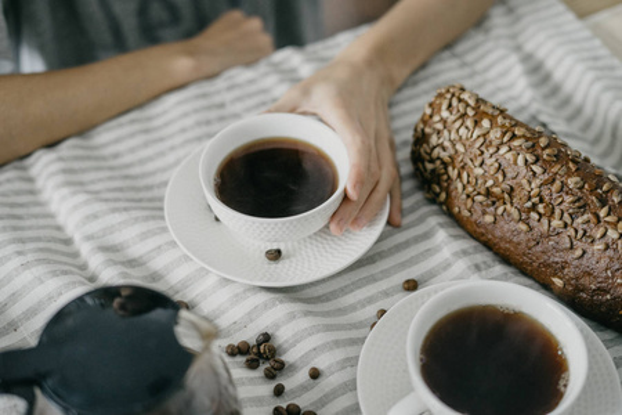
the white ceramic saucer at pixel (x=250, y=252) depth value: 63.0 centimetres
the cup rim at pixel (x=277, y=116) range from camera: 65.9 centimetres
